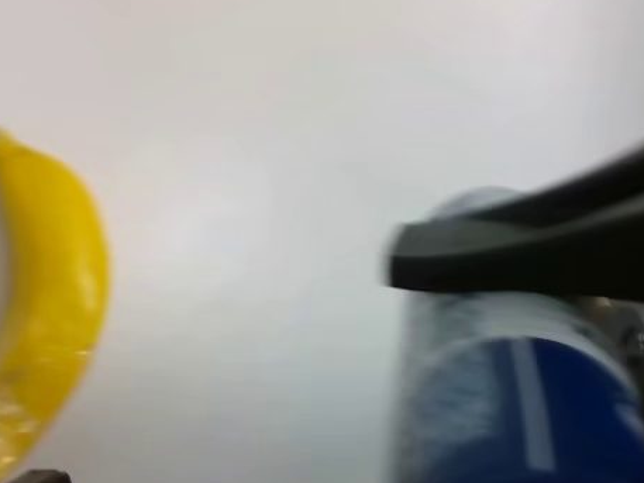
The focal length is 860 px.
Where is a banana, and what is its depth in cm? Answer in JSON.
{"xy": [33, 362], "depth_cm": 31.9}
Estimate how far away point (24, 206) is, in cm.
32.0
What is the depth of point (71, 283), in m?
0.33
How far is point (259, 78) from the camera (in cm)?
40.9
